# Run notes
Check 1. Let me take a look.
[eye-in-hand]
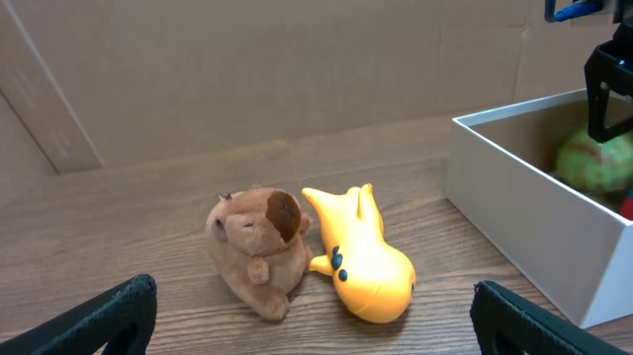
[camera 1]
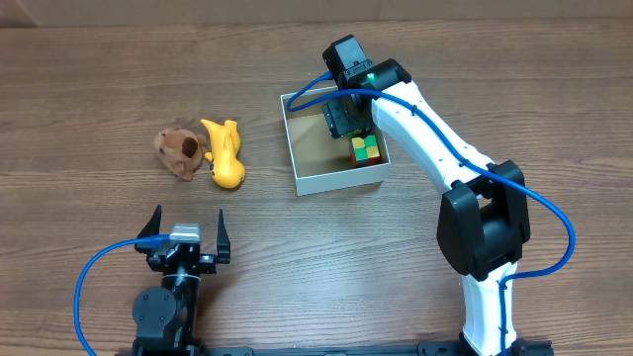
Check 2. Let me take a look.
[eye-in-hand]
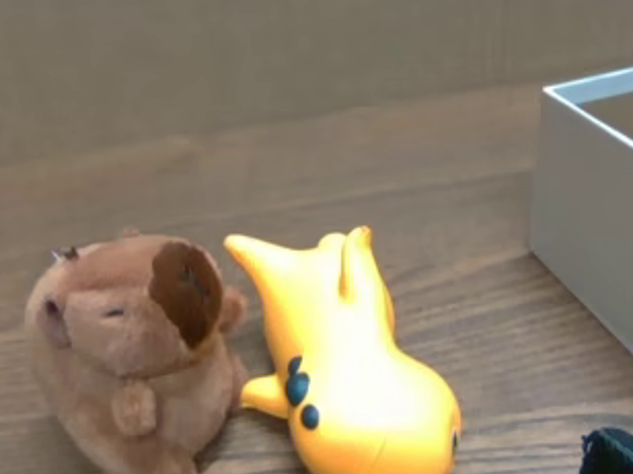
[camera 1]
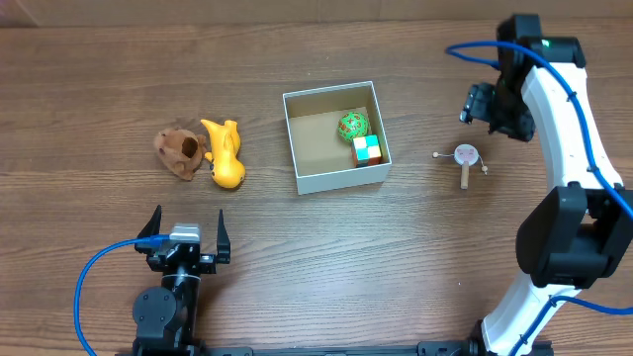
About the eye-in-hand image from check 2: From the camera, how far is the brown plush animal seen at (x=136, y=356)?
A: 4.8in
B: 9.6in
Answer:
B
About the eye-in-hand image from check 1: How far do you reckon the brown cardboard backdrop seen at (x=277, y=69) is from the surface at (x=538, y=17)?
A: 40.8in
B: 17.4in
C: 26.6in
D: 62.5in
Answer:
B
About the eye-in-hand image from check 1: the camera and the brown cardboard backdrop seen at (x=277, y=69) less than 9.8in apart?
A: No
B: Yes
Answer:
A
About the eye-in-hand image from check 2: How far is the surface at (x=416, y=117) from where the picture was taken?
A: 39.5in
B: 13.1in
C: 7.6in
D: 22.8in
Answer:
D
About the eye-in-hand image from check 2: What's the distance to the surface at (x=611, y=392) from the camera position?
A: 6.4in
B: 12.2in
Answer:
B
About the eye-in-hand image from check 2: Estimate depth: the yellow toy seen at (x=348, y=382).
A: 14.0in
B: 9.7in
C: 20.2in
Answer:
B
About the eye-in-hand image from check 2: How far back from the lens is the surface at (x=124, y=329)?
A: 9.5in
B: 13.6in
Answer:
A
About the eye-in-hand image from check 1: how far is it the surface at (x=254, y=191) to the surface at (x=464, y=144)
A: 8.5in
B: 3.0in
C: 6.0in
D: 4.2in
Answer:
A
